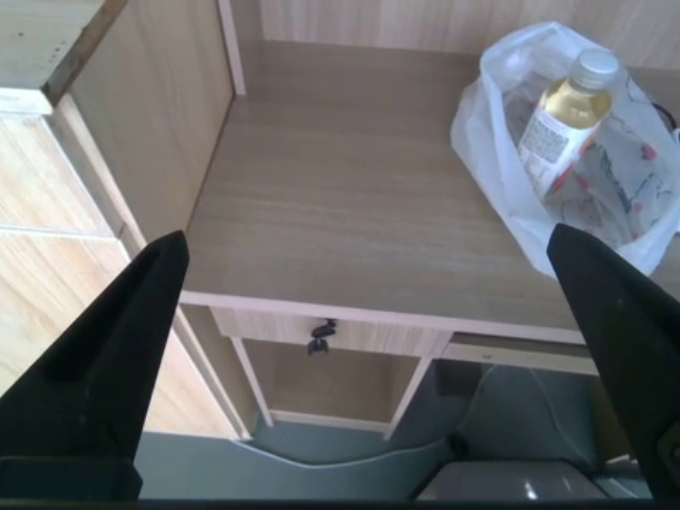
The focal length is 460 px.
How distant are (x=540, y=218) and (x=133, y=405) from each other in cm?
41.6

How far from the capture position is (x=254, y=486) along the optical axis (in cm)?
99.0

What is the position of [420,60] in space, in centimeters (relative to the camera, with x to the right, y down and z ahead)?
(11.6, -29.1, 71.6)

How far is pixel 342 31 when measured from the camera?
2.321 feet

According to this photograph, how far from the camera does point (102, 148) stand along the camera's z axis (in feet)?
1.071

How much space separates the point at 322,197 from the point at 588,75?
0.288 meters

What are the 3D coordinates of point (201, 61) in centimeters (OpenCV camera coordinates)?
(-15.2, -21.0, 50.9)

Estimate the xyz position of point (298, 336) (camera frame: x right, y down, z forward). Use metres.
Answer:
(-0.053, 0.099, 0.567)

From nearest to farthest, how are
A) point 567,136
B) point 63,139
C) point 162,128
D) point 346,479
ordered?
1. point 63,139
2. point 162,128
3. point 567,136
4. point 346,479

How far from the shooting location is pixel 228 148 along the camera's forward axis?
59.2cm

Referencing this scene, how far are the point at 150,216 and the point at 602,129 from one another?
1.663 ft

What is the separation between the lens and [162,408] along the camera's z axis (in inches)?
31.45

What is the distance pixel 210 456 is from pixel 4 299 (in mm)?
667

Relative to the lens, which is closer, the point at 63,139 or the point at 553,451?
the point at 63,139

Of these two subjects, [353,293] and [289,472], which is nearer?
[353,293]

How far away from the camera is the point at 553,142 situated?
487 millimetres

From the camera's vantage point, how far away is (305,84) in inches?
26.45

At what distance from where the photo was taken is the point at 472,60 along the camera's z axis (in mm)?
721

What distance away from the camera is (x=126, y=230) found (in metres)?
0.386

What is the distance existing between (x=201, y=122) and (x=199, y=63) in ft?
0.207

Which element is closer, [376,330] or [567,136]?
[567,136]

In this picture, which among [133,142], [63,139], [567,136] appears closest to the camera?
[63,139]

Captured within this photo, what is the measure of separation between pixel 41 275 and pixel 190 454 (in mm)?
719
